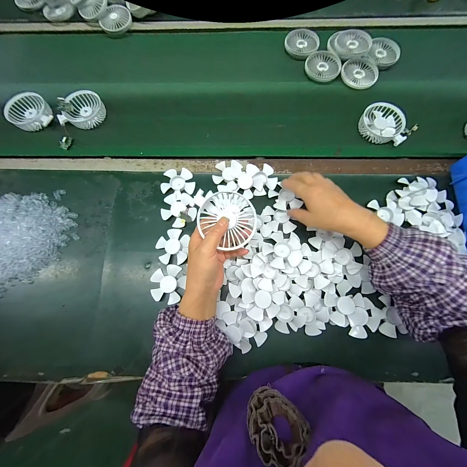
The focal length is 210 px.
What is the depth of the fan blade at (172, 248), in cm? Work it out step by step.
Edges: (176, 228), (176, 264)
True size ~ 7.2 cm
Size in pixels = 264 - 228 = 36 px
Depth = focal length * true size / size in pixels = 210 * 7.2 / 36 = 42.0 cm
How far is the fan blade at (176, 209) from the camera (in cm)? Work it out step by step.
Edges: (177, 190), (177, 227)
True size ~ 7.8 cm
Size in pixels = 227 - 190 = 37 px
Depth = focal length * true size / size in pixels = 210 * 7.8 / 37 = 44.3 cm
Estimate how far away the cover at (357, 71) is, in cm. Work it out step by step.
Edges: (340, 74), (378, 74)
True size ~ 9.8 cm
Size in pixels = 378 - 340 = 38 px
Depth = focal length * true size / size in pixels = 210 * 9.8 / 38 = 54.2 cm
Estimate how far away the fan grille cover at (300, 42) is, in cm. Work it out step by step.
Edges: (284, 44), (319, 44)
True size ~ 9.6 cm
Size in pixels = 319 - 284 = 35 px
Depth = focal length * true size / size in pixels = 210 * 9.6 / 35 = 57.6 cm
